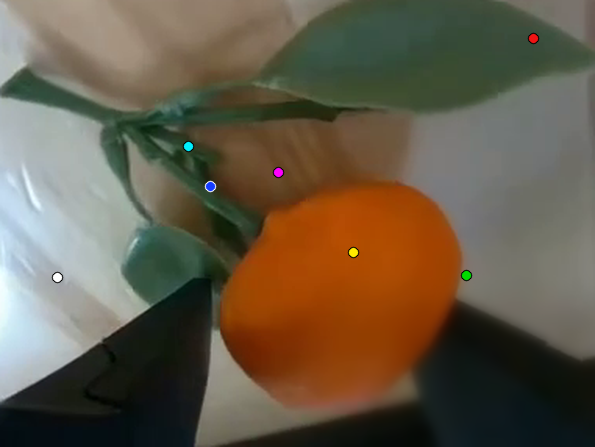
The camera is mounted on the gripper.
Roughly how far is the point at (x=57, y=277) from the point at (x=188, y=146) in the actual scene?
~50 millimeters.
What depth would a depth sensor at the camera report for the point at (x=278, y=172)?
~102 millimeters.
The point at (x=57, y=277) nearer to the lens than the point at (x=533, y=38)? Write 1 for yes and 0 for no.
0
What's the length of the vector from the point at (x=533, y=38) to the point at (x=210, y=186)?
~63 millimeters.
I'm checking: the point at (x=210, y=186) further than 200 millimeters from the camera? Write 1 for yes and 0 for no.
0
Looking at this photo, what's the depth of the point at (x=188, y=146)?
~96 millimeters.
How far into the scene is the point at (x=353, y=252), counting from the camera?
~80 millimeters.
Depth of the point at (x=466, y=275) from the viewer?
~127 millimeters.
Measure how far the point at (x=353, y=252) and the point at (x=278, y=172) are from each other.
~29 millimeters.
